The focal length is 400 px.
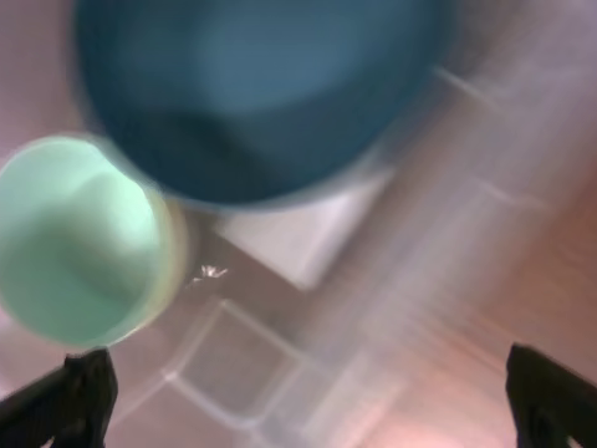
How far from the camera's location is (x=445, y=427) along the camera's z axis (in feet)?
0.88

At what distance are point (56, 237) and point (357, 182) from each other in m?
0.20

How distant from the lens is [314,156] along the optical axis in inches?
8.61

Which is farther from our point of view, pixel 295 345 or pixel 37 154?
pixel 295 345

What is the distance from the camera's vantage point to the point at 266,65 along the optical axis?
0.24 metres

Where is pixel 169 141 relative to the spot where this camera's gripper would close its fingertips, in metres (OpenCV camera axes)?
(-0.070, -0.079, 0.124)

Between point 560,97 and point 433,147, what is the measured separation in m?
0.08

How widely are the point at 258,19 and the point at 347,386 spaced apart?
0.800 ft

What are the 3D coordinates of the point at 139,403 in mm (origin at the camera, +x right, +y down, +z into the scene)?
(-121, 137, 307)

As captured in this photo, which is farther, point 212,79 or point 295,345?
point 295,345

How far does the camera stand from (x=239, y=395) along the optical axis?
0.957 ft

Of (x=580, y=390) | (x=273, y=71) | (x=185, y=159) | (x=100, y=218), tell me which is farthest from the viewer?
(x=100, y=218)

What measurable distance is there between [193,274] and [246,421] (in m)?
0.11

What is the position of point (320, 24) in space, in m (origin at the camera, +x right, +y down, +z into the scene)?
(0.013, -0.117, 0.235)

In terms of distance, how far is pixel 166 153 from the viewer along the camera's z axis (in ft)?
0.70

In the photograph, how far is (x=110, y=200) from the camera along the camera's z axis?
26.8cm

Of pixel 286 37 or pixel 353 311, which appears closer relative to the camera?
pixel 286 37

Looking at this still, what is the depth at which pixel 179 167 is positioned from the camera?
20.8cm

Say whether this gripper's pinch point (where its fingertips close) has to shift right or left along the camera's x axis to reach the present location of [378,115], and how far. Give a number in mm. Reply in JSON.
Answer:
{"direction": "right", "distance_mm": 41}

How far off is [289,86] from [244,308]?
15.1 centimetres

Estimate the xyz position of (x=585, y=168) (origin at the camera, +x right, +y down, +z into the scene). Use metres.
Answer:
(0.173, -0.033, 0.241)

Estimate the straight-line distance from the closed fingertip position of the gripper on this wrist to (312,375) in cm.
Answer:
19.9

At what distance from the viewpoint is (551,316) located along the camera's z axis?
0.25m

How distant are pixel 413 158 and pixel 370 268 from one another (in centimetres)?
7.6

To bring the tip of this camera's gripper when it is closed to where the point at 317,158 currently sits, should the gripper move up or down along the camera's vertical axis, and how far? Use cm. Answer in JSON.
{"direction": "up", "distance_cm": 6.9}

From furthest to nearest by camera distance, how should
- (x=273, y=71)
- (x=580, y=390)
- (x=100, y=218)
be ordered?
(x=100, y=218), (x=273, y=71), (x=580, y=390)

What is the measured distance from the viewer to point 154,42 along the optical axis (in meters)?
0.23
